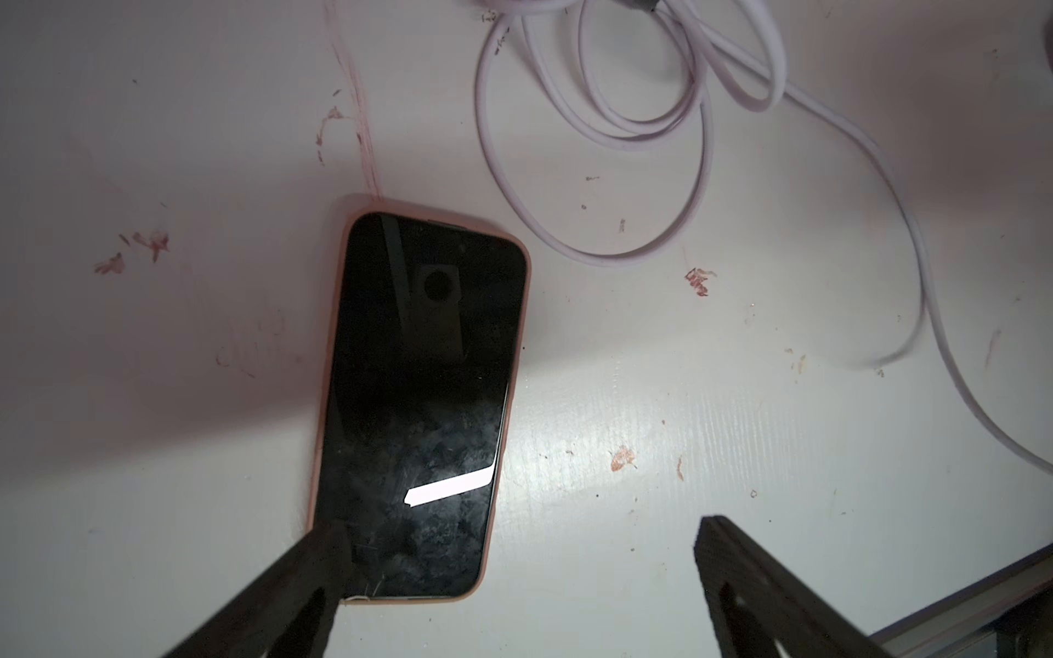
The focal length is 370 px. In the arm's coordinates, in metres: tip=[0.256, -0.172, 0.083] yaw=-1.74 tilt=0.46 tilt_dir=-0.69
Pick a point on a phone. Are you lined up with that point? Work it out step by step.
Phone: at (420, 398)
Spot straight below the gripper: (485, 438)
Error right in the picture ≈ -0.027 m
Error up in the picture ≈ 0.019 m
Picture right, in the arm's axes = (cos(yaw), sin(yaw)) = (cos(-1.74), sin(-1.74)) = (-0.168, -0.986)
Picture up, in the arm's axes = (-sin(yaw), cos(yaw)) = (0.986, -0.168)
Move = error right × picture right + error up × picture up = -0.027 × (-0.168, -0.986) + 0.019 × (0.986, -0.168) = (0.023, 0.023) m
New position = tip + move = (0.256, -0.172) + (0.023, 0.023) = (0.279, -0.149) m
Distance to move = √(0.023² + 0.023²) = 0.033 m
Lined up (within 0.02 m)? 0.033 ≥ 0.02, so no
